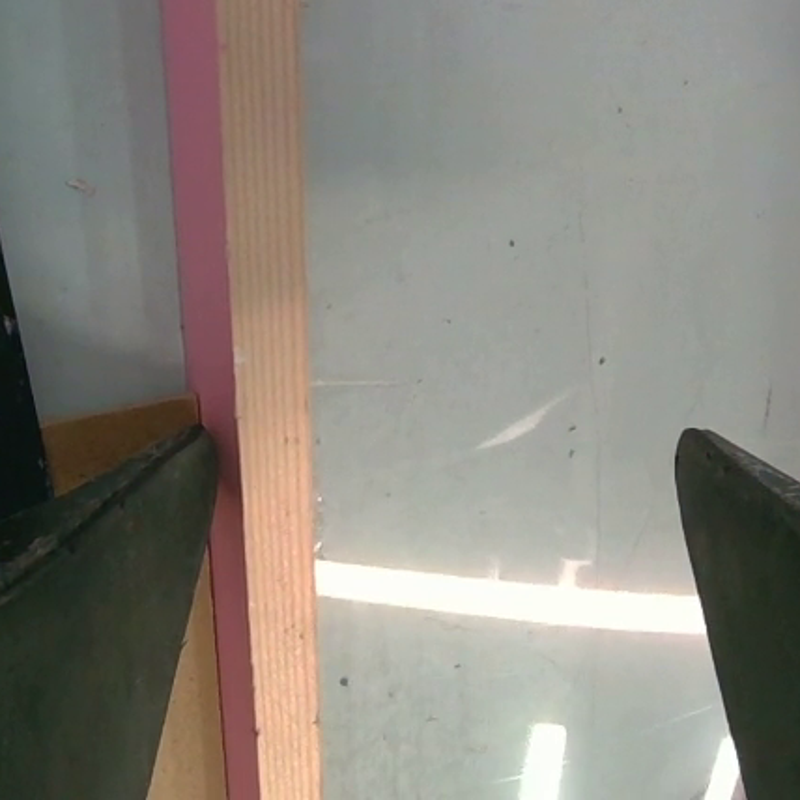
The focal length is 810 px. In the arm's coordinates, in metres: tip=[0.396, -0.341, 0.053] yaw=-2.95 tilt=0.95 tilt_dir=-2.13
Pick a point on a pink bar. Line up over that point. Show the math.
Pink bar: at (191, 47)
Spot straight below the gripper: (326, 402)
Error right in the picture ~ -0.031 m
Error up in the picture ~ 0.070 m
Picture right, in the arm's axes = (cos(yaw), sin(yaw)) = (cos(-2.95), sin(-2.95)) = (-0.982, -0.190)
Picture up, in the arm's axes = (-sin(yaw), cos(yaw)) = (0.190, -0.982)
Move = error right * picture right + error up * picture up = -0.031 * (-0.982, -0.190) + 0.070 * (0.190, -0.982) = (0.044, -0.063) m
New position = tip + move = (0.396, -0.341) + (0.044, -0.063) = (0.440, -0.404) m
Distance to move = sqrt(0.044**2 + (-0.063)**2) = 0.077 m
Lined up before the move (within 0.02 m)? 0.077 >= 0.02, so no
